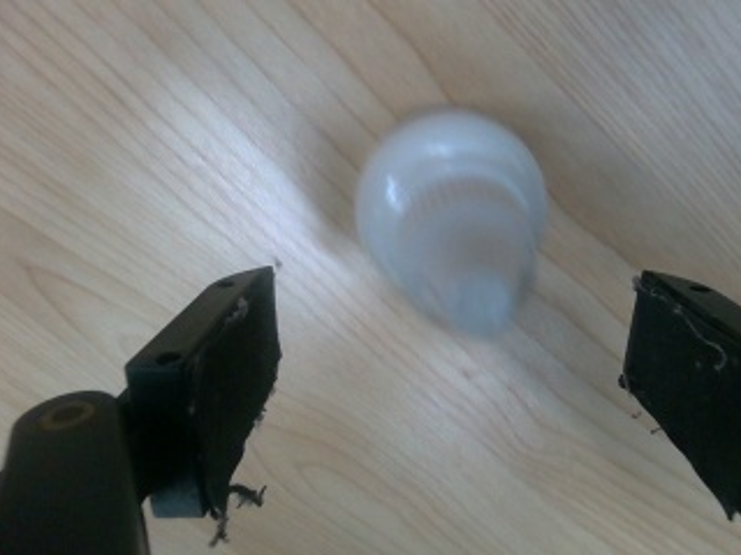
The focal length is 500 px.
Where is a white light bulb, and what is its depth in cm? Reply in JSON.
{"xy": [450, 232], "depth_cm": 12.7}
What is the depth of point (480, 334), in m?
0.138
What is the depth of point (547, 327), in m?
0.137
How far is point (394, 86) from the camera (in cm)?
11.5
